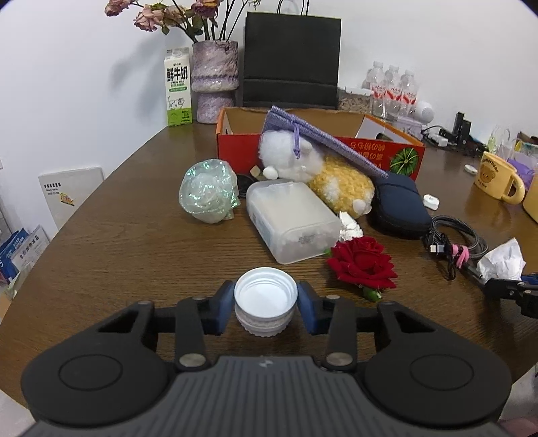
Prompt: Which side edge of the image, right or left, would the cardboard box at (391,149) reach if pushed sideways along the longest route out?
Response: left

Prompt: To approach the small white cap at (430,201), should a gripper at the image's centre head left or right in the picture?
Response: right

